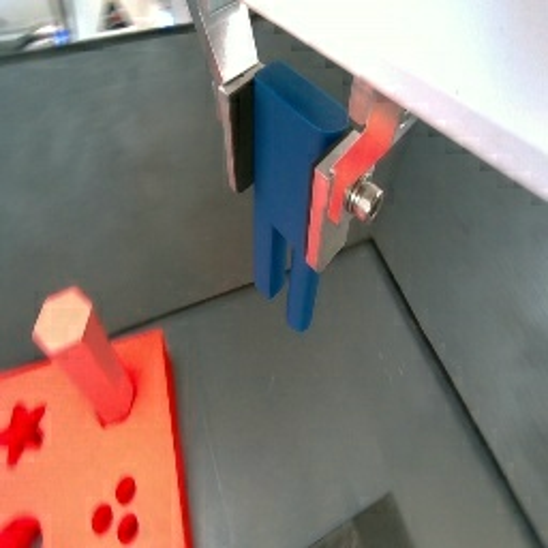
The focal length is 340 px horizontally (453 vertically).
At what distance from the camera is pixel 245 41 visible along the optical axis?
0.122 m

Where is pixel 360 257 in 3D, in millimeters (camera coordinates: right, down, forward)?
(119, -15, 426)

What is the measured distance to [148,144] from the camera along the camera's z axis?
335 mm

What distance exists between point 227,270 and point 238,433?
0.133 m

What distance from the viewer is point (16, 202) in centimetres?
30.7

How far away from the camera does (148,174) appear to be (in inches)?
13.33

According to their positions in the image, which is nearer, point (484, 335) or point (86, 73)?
point (86, 73)

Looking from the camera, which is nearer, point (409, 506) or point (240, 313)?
point (409, 506)

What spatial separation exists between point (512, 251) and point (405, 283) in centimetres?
10.7

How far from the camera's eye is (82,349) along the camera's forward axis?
199 mm

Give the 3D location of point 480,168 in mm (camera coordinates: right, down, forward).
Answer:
(234, -87, 364)

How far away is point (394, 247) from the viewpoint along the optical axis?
1.344 ft

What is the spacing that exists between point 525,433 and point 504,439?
0.058 feet

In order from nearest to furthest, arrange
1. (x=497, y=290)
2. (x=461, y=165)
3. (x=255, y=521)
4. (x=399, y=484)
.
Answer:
(x=255, y=521), (x=399, y=484), (x=497, y=290), (x=461, y=165)

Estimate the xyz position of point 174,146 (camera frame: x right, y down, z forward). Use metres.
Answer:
(-0.096, -0.098, 0.342)

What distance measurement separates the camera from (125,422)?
0.271 metres

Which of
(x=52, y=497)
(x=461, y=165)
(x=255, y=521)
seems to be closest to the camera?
(x=52, y=497)

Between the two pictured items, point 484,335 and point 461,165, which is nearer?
point 484,335

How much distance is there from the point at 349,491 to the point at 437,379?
5.39 inches

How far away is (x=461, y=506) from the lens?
11.99 inches

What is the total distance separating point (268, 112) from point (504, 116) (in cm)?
8.4

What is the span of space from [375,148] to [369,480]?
282 mm

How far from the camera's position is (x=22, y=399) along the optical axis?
27.4 cm
